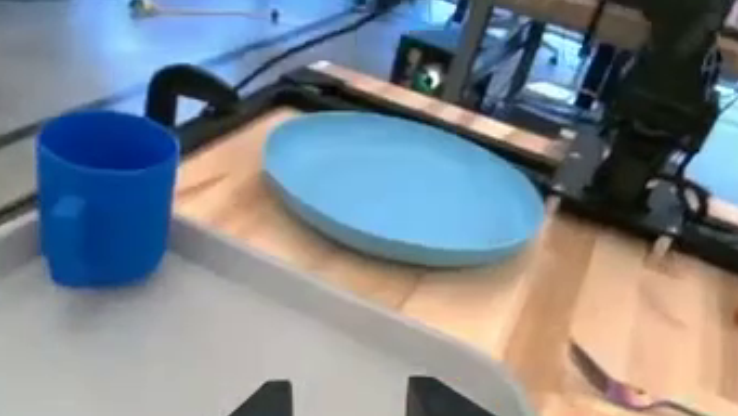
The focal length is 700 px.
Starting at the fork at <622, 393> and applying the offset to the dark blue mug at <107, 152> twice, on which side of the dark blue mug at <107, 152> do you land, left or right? left
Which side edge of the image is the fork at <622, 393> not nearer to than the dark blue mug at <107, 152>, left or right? left
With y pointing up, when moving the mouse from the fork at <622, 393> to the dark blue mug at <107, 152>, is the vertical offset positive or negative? positive
